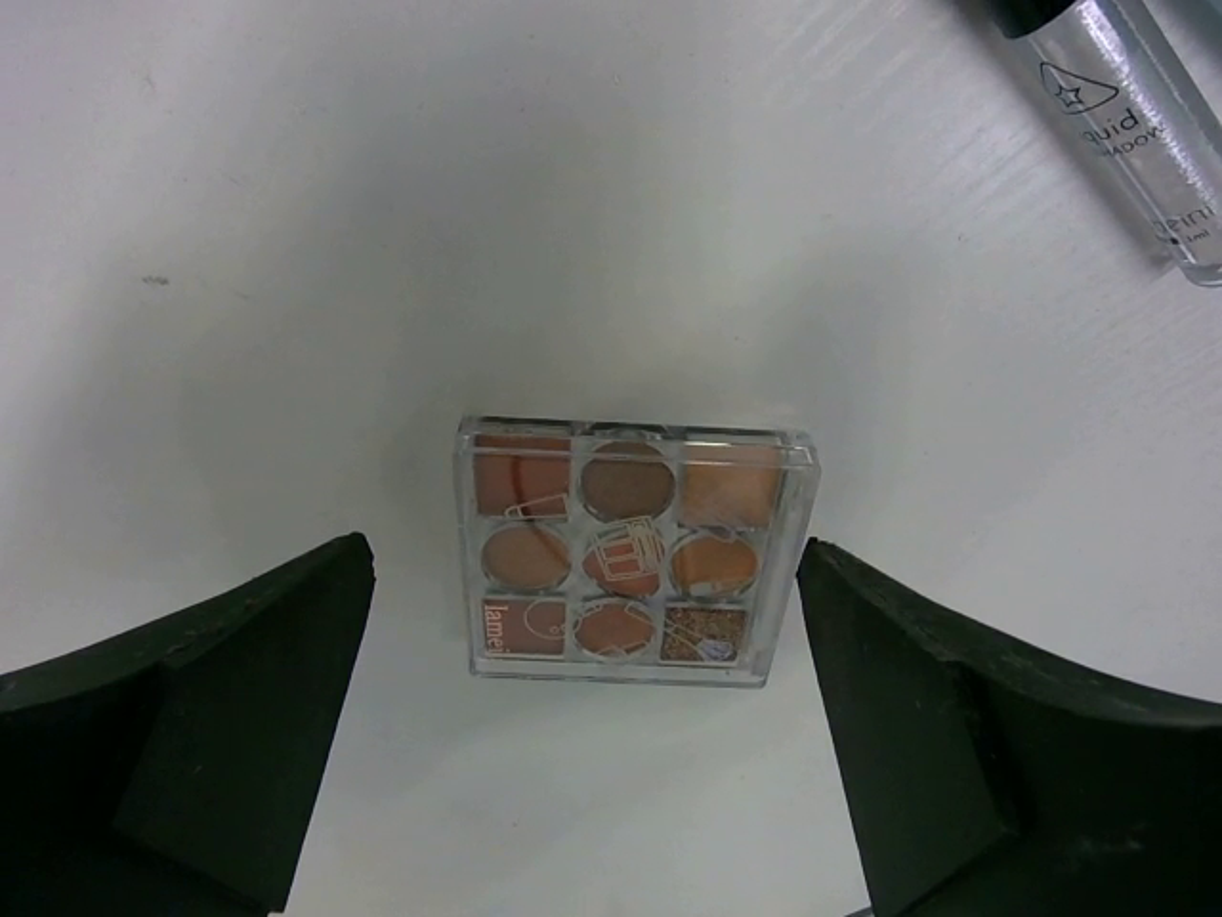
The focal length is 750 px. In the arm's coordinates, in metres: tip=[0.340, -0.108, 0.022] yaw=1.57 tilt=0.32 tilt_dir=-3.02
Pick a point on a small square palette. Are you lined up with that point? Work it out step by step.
Small square palette: at (631, 549)
Spot straight below the gripper: (586, 530)
Offset right in the image ≈ 0.009 m
Offset up in the image ≈ -0.006 m
Image right, in the arm's axes = (cos(yaw), sin(yaw)) = (cos(1.57), sin(1.57)) = (0.001, 1.000)
Image up, in the arm's axes = (-sin(yaw), cos(yaw)) = (-1.000, 0.001)
Move = offset right × image right + offset up × image up = 0.009 × (0.001, 1.000) + (-0.006) × (-1.000, 0.001) = (0.006, 0.009) m
New position = tip + move = (0.340, -0.108) + (0.006, 0.009) = (0.346, -0.099) m
Length of the move = √(0.006² + 0.009²) = 0.011 m
Lined up (within 0.02 m)? 0.011 < 0.02, so yes
